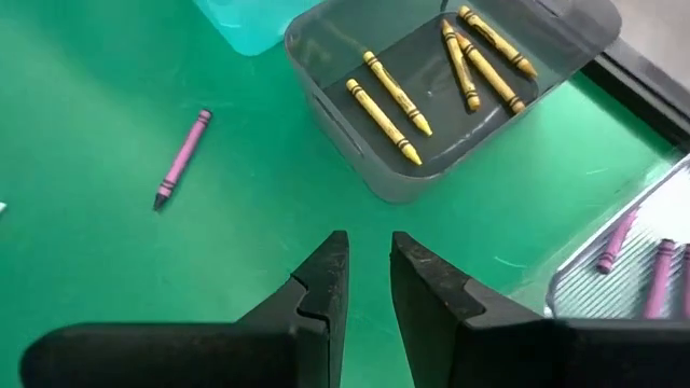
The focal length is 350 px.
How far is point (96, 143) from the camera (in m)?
0.291
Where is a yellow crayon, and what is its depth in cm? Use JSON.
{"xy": [470, 52], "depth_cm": 30.3}
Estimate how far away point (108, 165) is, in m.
0.285
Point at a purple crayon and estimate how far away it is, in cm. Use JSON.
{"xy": [166, 188], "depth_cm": 27.2}
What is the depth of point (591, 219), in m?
0.269
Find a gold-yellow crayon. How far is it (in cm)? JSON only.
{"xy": [358, 92], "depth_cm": 29.2}
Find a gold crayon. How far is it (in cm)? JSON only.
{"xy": [515, 60], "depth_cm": 30.2}
